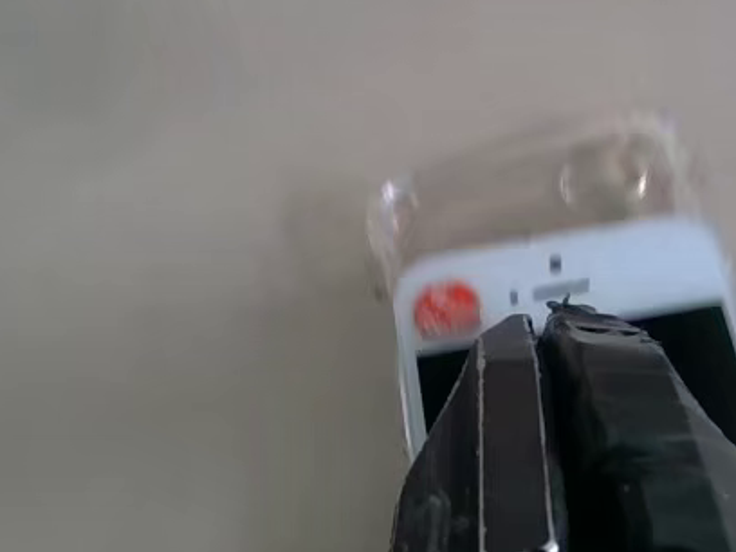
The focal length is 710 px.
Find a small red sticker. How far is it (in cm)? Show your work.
Location: (446, 312)
Edges: (413, 313), (479, 304)
Size in pixels = sqrt((479 - 413)^2 + (313 - 304)^2) = 67 px
Actual size: about 1.1 cm
Depth = focal length * actual size / size in pixels = 710 * 1.1 / 67 = 11.7 cm
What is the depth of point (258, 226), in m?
0.138
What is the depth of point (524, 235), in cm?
13.1
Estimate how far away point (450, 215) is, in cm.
13.4
